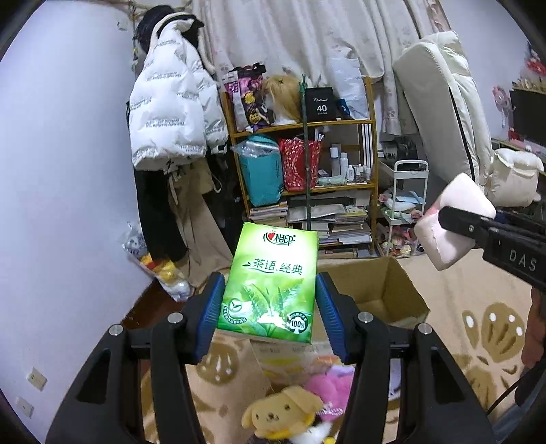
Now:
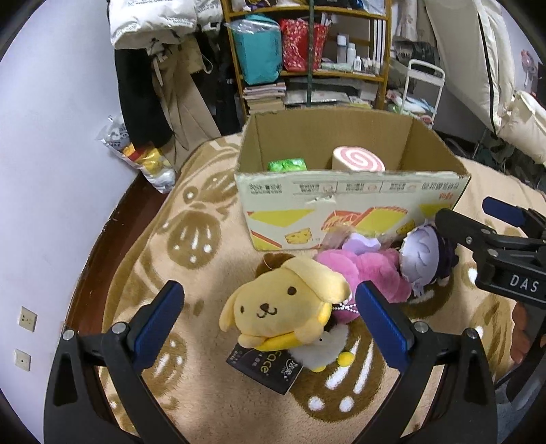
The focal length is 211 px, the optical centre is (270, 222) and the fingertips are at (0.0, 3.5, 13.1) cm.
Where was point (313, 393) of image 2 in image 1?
out of view
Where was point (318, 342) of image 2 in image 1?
[308, 433]
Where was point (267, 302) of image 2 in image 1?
[272, 412]
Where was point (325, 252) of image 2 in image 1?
[314, 378]
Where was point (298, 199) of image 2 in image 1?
[291, 354]
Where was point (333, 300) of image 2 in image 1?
[314, 412]
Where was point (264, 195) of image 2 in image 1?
[268, 352]
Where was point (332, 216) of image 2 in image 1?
[317, 359]
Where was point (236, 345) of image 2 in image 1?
[252, 435]
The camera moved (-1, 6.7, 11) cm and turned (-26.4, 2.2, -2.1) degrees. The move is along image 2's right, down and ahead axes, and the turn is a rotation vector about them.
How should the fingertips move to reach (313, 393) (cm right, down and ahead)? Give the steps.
In image 1: out of view, so can't triangulate
Estimated depth ≈ 14.9 cm
Right of the camera ≈ 4.2 cm
Down from the camera ≈ 16.4 cm
Offset = (right, down, depth) - fingertips = (4.2, 16.4, 14.9) - (0.0, 3.5, 13.1) = (4.2, 12.9, 1.8) cm
Between the fingers? no
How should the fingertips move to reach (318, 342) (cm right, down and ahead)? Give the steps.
In image 1: (308, 433)
Lens distortion: too large to triangulate
Estimated depth ≈ 15.3 cm
Right of the camera ≈ 4.1 cm
Down from the camera ≈ 10.0 cm
Offset = (right, down, depth) - fingertips = (4.1, 10.0, 15.3) - (0.0, 3.5, 13.1) = (4.1, 6.5, 2.2) cm
Between the fingers? no
